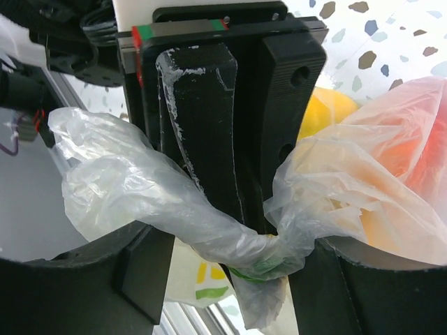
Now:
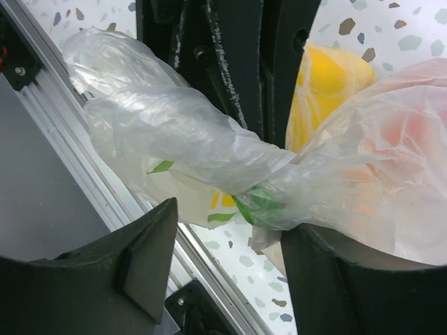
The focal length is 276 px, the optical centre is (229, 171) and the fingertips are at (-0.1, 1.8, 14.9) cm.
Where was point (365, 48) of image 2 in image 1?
[391, 80]
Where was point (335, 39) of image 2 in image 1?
[355, 74]
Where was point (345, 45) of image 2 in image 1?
[367, 79]
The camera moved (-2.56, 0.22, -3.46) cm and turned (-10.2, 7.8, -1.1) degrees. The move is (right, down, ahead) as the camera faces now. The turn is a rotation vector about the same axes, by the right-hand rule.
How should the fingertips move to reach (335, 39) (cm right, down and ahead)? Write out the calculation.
Match in image 1: (355, 74)
Lens distortion: small
With the camera's turn undone = (355, 74) rotated by (10.2, -7.8, 1.1) degrees = (322, 24)
Parallax in y = 24 − 39 = -15 px
Pixels from centre = 24 − 171 = -147 px
Depth = (focal length × move down − pixels from centre × move ahead) ÷ parallax = (276 × 0.22 − (-147) × (-3.46)) ÷ (-15) = (60.72 − 508.62) ÷ (-15) = -447.9 ÷ (-15) = 29.9 cm
Right of the camera ≈ 11.7 cm
Down from the camera ≈ -14.5 cm
Offset = (right, down, depth) − fingertips = (11.7, -14.5, 29.9) − (-0.1, 1.8, 14.9) = (11.8, -16.3, 15.0) cm
Is that point where the fingertips would close? no
